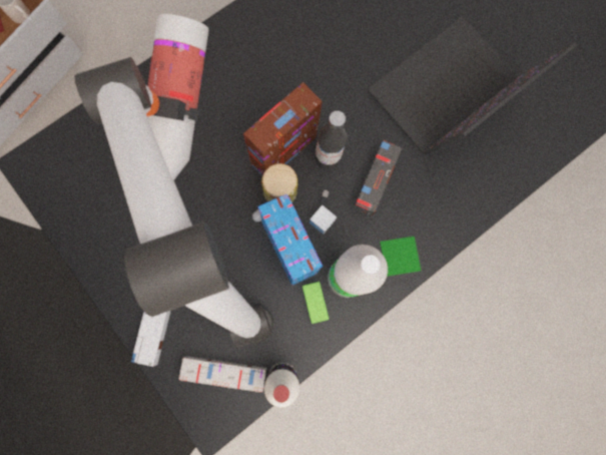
Which is further off, the bottle near (176, 82) or the jar near (279, 182)?
the jar
Which has the larger distance to the camera, the spot at (0, 305) or the spot at (471, 87)?
the spot at (471, 87)
Could you check which is nearer to the camera, the spot at (331, 395) or the spot at (499, 85)?
the spot at (499, 85)
Checking: how far is the spot at (583, 83) from my camera right now?
46 in
Tell me the distance from the viewpoint to the spot at (164, 90).
31 in
Tell me the distance from the viewpoint to the spot at (474, 68).
46 in
Distance between the jar near (279, 182) and the bottle near (176, 82) please
12 in
